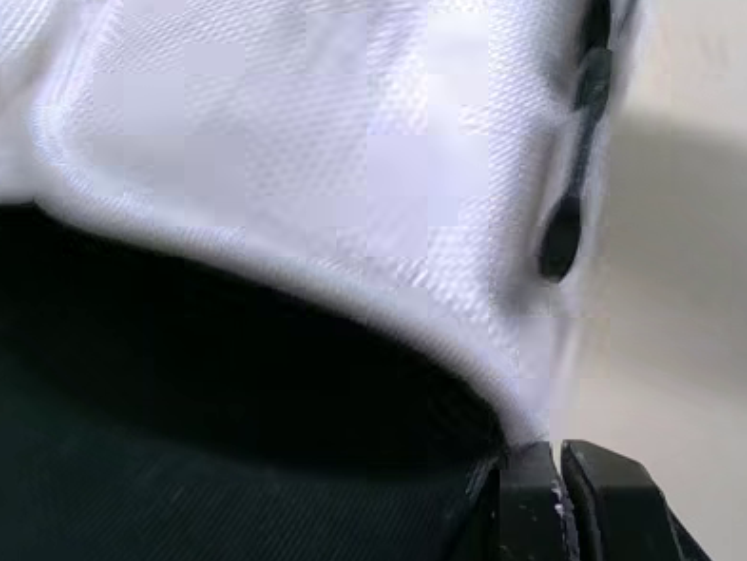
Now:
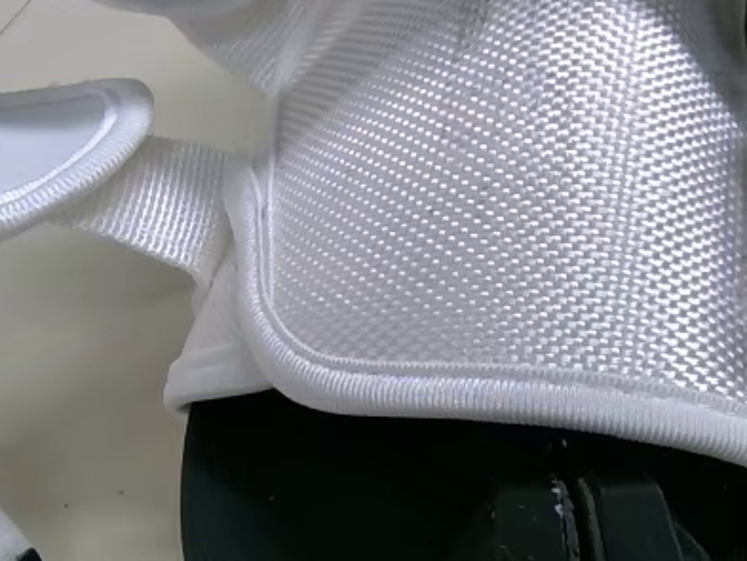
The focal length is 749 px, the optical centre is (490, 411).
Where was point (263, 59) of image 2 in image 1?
out of view
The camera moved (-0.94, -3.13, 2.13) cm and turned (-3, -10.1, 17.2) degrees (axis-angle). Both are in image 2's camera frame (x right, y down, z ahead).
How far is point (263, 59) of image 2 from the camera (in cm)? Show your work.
Same point in image 1: out of view, so can't triangulate
Depth by eye ≈ 12.3 cm
